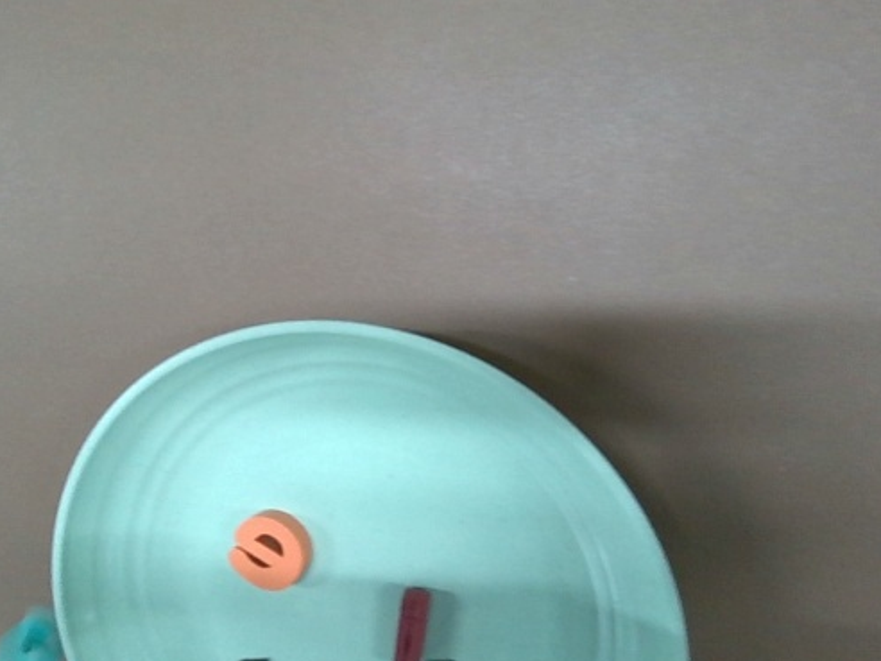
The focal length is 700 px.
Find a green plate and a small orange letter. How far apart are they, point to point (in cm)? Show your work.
Green plate: pixel (428, 473), depth ≈ 20.6 cm
Small orange letter: pixel (269, 554), depth ≈ 22.1 cm
Difference in the image plane ≈ 5.6 cm
Depth difference = 22.1 − 20.6 = 1.5 cm
Straight-line distance = √(difference in the image plane² + depth difference²) = √(5.6² + 1.5²) = 5.8 cm
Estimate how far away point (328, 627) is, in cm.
23.1
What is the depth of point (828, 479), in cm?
18.4
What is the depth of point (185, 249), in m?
0.21
